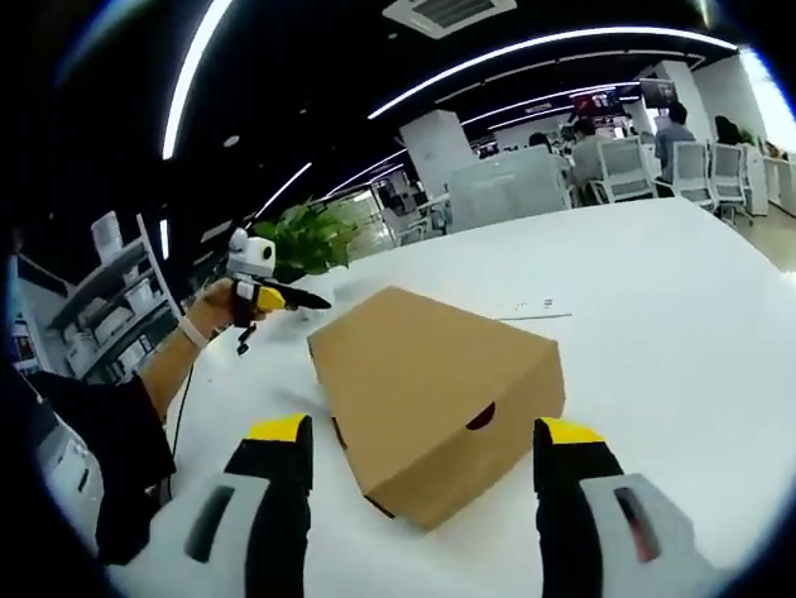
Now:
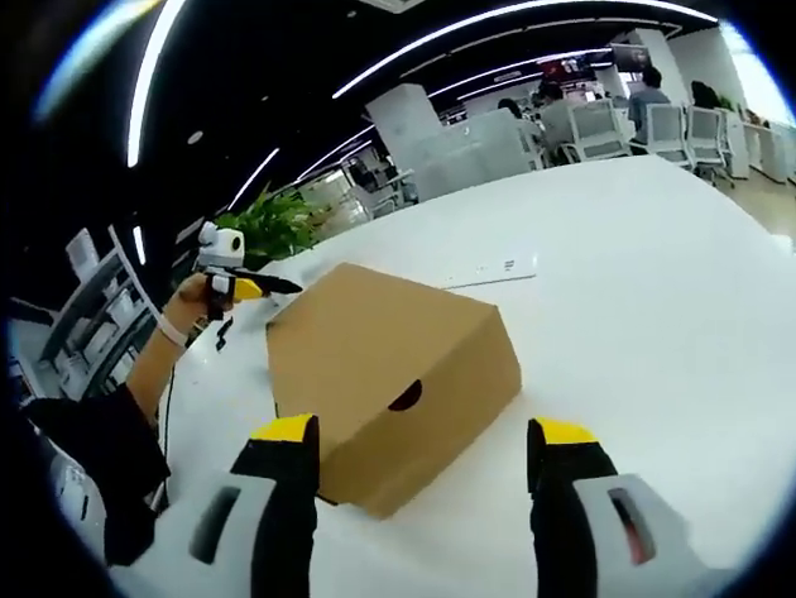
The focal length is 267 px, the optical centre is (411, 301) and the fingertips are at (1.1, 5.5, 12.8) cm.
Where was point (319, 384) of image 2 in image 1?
[381, 404]
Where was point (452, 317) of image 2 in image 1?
[513, 350]
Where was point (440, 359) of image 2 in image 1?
[507, 388]
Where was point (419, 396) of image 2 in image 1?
[490, 418]
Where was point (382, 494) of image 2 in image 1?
[433, 508]
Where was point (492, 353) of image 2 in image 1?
[547, 385]
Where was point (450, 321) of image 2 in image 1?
[511, 354]
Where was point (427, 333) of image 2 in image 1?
[493, 362]
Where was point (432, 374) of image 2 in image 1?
[501, 400]
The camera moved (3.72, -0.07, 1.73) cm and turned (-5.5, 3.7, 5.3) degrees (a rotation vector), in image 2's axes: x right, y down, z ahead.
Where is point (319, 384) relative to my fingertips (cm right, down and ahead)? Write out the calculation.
In image 1: (381, 404)
Lens distortion: too large to triangulate
Estimated depth ≈ 16.9 cm
Right of the camera ≈ -6.4 cm
Down from the camera ≈ 5.8 cm
From the fingertips = (right, down, depth) − fingertips = (-6.4, 5.8, 16.9) − (1.1, 5.5, 12.8) = (-7.5, 0.3, 4.1) cm
Between the fingers? no
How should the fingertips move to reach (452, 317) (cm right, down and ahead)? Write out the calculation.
In image 1: (513, 350)
Lens distortion: too large to triangulate
Estimated depth ≈ 16.1 cm
Right of the camera = (x − centre x) × depth ÷ focal length = (452 − 411) × 16.1 ÷ 267 = 2.5 cm
Down from the camera = (y − centre y) × depth ÷ focal length = (317 − 301) × 16.1 ÷ 267 = 1.0 cm
From the fingertips = (right, down, depth) − fingertips = (2.5, 1.0, 16.1) − (1.1, 5.5, 12.8) = (1.4, -4.5, 3.3) cm
Between the fingers? no
